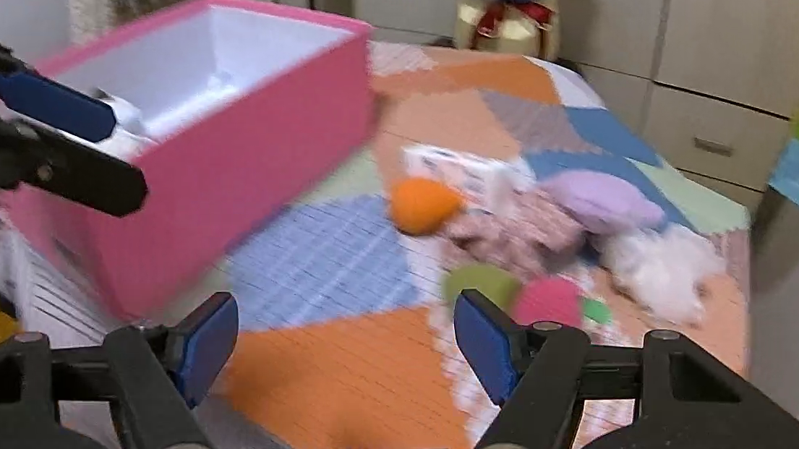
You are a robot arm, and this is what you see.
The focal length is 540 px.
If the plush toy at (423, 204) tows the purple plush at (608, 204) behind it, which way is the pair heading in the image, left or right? left
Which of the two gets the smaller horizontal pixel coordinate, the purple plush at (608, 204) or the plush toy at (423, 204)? the plush toy
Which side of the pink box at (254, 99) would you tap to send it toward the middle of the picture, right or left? left
